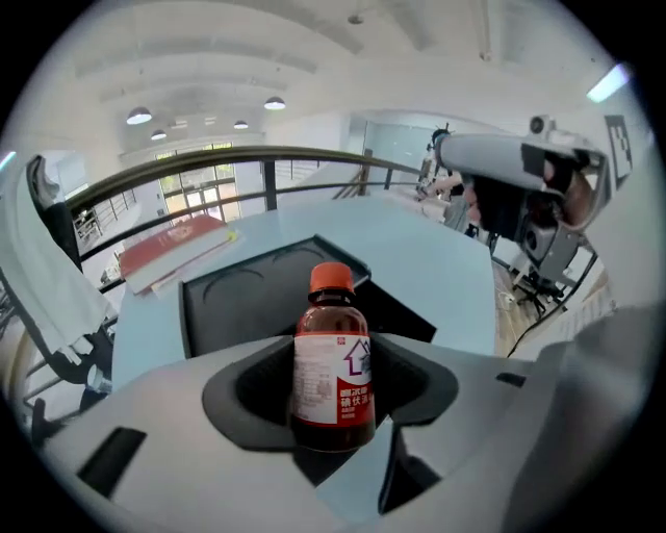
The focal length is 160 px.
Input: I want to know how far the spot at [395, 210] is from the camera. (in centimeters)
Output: Approximately 80.1cm.
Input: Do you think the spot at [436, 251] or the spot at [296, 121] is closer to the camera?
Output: The spot at [436, 251] is closer to the camera.
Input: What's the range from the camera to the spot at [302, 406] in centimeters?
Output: About 6.5cm.
